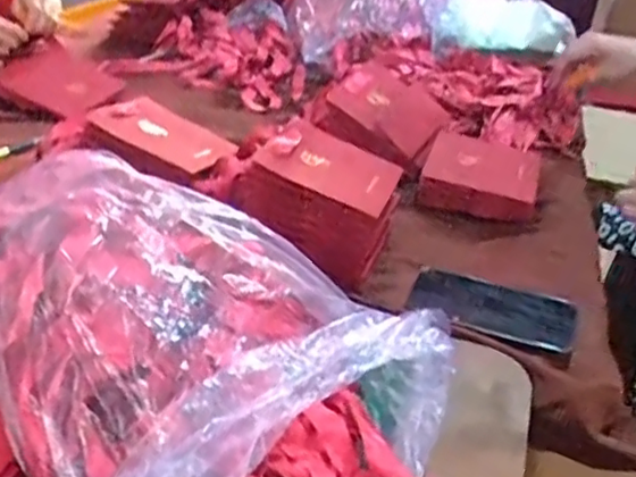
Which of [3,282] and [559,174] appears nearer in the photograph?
[3,282]

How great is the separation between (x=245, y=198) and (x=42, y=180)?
204mm

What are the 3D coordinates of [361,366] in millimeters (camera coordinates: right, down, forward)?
(29, 84, 472)

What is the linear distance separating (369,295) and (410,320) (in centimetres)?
22.2

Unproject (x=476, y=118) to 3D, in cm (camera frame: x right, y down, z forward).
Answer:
(23.4, -17.7, 107.0)

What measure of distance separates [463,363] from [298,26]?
0.821 metres

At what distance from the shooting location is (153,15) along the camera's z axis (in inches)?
53.43

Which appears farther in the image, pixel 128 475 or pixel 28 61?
pixel 28 61

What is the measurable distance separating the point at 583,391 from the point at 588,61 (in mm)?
546

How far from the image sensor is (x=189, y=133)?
839 mm

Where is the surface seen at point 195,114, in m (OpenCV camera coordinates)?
(-0.200, -0.204, 1.172)

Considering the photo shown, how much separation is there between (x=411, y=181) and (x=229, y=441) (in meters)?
0.518

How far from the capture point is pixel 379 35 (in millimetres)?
1219

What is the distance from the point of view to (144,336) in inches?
17.62

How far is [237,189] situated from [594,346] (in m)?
0.377

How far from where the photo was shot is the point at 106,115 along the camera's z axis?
0.768 m

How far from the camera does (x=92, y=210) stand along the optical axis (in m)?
0.515

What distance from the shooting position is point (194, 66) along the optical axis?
1.268 metres

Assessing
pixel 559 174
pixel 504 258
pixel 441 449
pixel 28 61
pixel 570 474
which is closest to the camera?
pixel 441 449

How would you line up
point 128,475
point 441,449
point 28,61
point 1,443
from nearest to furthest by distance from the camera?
1. point 128,475
2. point 1,443
3. point 441,449
4. point 28,61

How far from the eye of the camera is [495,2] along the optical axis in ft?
4.609

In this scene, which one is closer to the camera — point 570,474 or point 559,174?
point 570,474

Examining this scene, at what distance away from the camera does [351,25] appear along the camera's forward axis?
1219 mm
